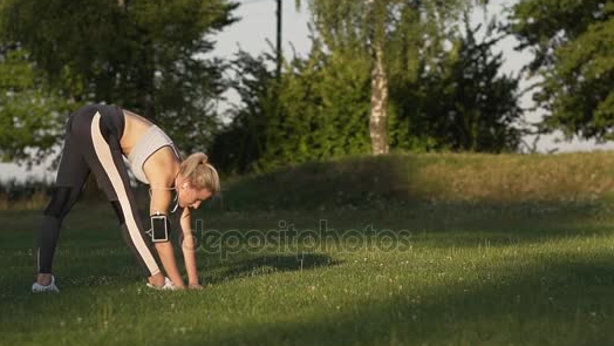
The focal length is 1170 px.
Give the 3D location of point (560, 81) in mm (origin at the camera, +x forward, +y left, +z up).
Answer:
(50060, -10872, 3917)

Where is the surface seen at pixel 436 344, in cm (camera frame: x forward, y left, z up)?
(761, -84, -111)

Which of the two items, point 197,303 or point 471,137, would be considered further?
point 471,137

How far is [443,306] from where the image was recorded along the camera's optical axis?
9.58m

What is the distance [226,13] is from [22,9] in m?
10.2

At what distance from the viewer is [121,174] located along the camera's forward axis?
11202 mm

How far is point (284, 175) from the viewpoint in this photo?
1582 inches

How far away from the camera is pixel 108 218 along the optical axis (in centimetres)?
3632

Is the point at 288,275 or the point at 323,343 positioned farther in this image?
the point at 288,275

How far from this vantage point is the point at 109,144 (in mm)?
11183

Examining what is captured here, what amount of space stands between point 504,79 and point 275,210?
18219 millimetres

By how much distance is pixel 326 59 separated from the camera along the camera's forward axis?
48.6m

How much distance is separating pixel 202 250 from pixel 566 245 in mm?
6070

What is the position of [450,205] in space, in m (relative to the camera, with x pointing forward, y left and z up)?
(34.83, -4.28, -0.98)

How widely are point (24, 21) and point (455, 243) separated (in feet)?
93.3

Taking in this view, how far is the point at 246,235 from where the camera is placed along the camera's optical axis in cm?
2592

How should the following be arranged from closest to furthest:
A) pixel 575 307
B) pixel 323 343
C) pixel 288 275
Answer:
pixel 323 343
pixel 575 307
pixel 288 275

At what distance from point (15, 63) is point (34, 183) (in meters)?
6.71

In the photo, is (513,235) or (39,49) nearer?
(513,235)

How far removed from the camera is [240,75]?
170 ft

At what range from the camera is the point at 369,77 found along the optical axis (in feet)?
157

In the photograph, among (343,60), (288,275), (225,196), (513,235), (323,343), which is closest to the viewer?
(323,343)

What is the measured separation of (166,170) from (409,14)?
100 feet
